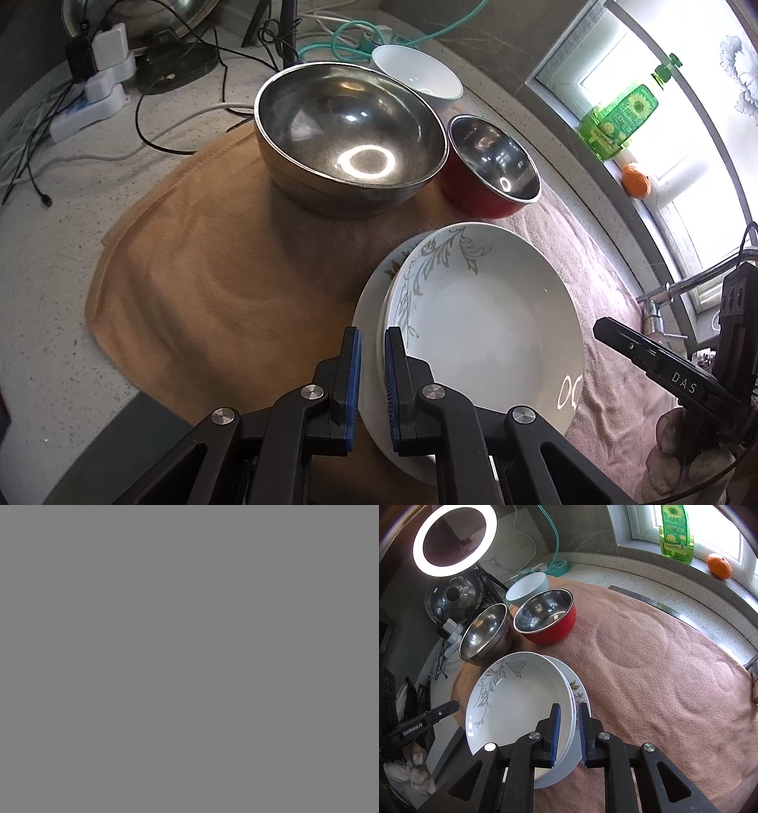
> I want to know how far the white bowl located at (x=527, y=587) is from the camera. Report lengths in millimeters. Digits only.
325
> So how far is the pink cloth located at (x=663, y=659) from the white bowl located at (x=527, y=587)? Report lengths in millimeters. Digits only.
348
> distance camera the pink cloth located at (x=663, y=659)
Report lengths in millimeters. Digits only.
181
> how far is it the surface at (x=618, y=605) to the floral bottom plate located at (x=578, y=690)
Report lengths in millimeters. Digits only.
189
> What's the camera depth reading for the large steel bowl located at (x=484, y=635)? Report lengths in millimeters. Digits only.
290
